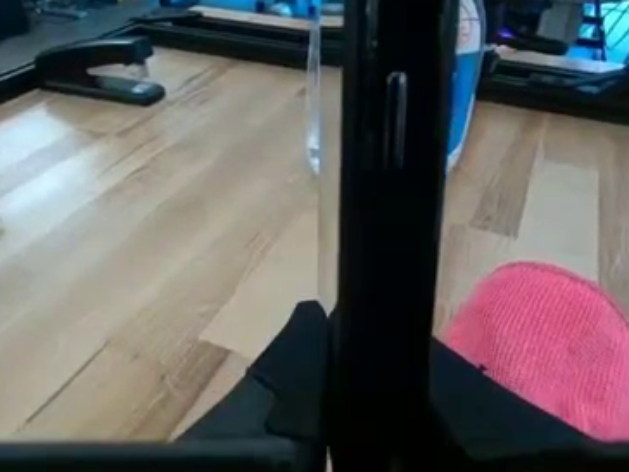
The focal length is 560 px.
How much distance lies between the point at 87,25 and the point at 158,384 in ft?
13.59

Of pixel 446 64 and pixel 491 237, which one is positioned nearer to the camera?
pixel 446 64

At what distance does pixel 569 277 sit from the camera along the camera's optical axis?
232 millimetres

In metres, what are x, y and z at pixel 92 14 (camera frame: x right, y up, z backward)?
(-1.598, 1.588, -3.959)

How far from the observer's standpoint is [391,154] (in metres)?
0.06

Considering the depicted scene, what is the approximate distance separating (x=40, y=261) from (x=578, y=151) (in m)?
0.41

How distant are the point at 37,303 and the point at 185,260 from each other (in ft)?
0.27

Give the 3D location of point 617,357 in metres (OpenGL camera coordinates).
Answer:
(0.116, -0.047, -0.217)

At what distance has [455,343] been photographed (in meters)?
0.24

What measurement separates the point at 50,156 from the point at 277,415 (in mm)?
422

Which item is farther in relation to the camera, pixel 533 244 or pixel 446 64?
pixel 533 244

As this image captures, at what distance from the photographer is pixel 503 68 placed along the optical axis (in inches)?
21.97

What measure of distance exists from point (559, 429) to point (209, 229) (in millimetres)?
307

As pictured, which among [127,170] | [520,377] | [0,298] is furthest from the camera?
[127,170]

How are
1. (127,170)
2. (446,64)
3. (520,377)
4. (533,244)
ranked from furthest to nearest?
(127,170) → (533,244) → (520,377) → (446,64)

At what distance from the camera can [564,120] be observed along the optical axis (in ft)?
1.65

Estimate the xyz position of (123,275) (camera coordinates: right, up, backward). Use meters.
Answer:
(-0.108, -0.022, -0.311)

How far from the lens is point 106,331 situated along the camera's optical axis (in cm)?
27.6

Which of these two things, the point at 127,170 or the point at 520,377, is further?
the point at 127,170

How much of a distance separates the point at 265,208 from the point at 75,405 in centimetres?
17.9

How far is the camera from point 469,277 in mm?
322

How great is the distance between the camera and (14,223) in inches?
13.77

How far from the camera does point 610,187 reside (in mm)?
407
